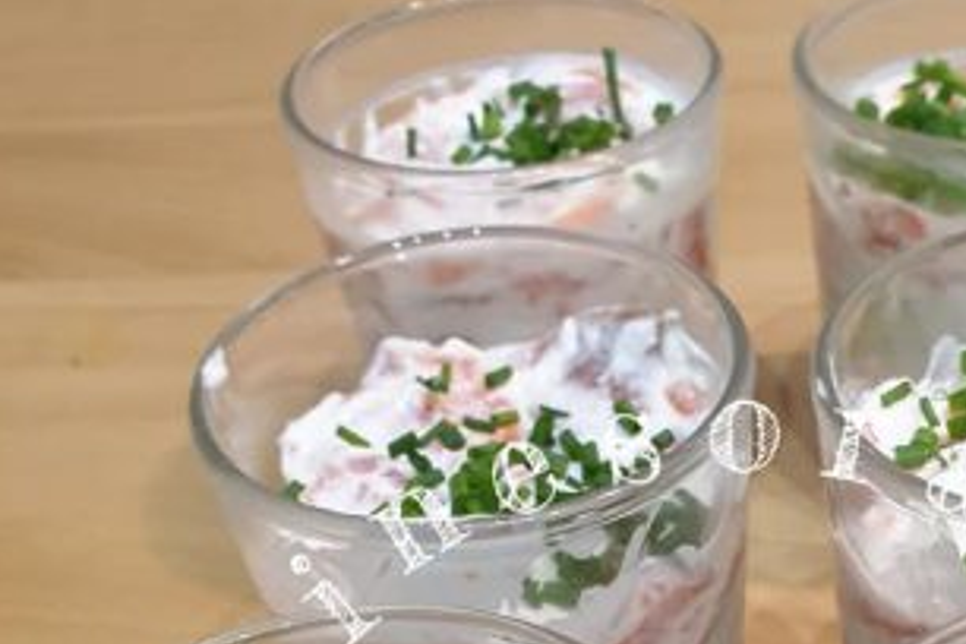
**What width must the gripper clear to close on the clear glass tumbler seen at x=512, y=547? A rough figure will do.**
Roughly 7 centimetres

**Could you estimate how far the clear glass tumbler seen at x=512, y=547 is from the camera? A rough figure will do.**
Roughly 31 centimetres

